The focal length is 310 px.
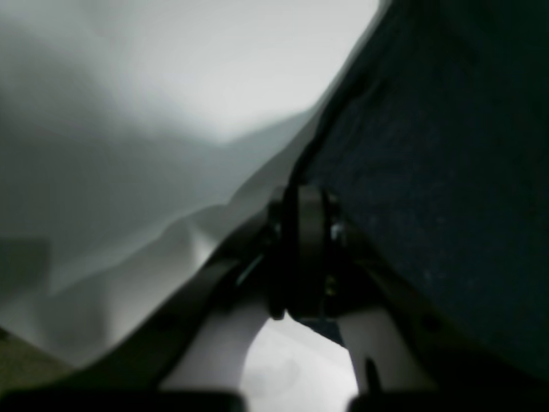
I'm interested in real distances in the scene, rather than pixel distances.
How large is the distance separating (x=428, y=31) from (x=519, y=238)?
126 millimetres

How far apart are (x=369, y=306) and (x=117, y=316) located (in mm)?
111

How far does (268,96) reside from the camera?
0.512ft

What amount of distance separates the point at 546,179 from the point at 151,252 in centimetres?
21.3

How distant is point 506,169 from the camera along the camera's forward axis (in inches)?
6.33

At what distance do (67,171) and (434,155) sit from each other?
0.566 ft

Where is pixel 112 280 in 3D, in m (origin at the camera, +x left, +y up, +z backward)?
(0.068, -0.032, -0.138)

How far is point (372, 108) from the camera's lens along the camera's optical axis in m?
0.15

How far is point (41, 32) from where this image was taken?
148 millimetres

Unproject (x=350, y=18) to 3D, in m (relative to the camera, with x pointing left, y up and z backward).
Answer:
(-0.042, 0.102, -0.167)

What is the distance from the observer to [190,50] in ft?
0.51

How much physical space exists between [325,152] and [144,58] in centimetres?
9.6

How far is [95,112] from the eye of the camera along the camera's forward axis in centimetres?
14.6

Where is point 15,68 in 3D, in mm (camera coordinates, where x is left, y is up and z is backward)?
(113, 60, -145)

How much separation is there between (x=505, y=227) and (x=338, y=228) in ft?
0.42

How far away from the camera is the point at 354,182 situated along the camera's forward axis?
14.5 cm

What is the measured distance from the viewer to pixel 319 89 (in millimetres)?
160

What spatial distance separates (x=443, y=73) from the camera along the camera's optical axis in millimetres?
157
